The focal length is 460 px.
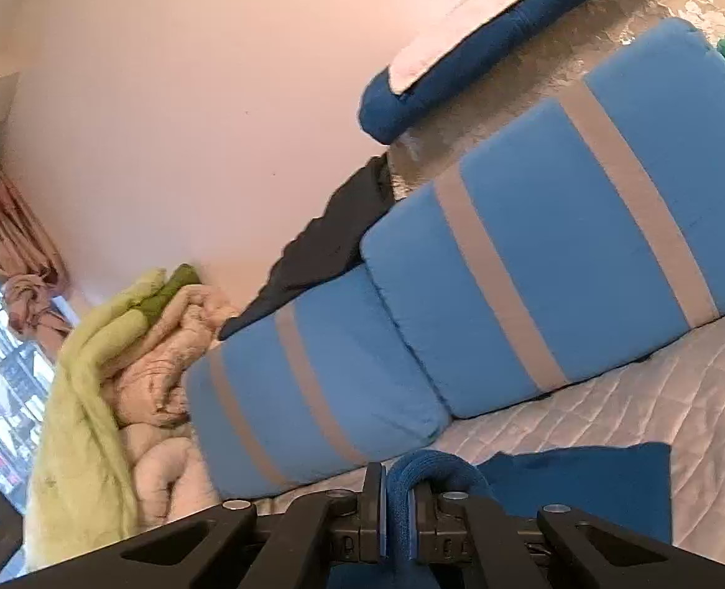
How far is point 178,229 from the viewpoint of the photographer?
1.282 metres

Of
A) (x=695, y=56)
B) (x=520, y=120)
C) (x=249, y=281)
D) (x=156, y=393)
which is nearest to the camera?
(x=695, y=56)

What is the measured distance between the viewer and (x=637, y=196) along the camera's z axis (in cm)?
44.7

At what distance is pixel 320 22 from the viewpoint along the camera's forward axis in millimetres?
854

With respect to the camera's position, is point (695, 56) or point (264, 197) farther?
point (264, 197)

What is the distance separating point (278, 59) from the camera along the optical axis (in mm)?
929

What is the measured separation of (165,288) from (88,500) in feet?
2.026

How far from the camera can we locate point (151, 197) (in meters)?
1.260

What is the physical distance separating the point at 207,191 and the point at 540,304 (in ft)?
3.053

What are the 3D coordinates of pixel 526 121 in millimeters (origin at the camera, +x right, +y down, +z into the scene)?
(197, -221, 530)

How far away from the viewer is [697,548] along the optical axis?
24.7cm

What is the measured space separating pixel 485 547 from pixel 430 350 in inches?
23.81

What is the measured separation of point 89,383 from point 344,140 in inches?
29.48

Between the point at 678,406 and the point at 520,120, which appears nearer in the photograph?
the point at 678,406

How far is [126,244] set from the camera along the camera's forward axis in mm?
1399

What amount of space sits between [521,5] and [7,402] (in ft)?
7.169

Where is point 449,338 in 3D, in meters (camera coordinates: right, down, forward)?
(0.120, 0.060, 0.641)

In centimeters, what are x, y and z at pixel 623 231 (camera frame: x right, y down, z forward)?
(28.8, -8.0, 46.6)

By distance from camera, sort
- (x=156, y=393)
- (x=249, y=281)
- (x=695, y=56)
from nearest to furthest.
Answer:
(x=695, y=56) < (x=156, y=393) < (x=249, y=281)

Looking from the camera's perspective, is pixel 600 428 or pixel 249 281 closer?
pixel 600 428

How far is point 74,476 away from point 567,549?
952mm

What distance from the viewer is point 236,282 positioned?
4.200ft

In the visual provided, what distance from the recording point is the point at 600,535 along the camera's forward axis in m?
0.070
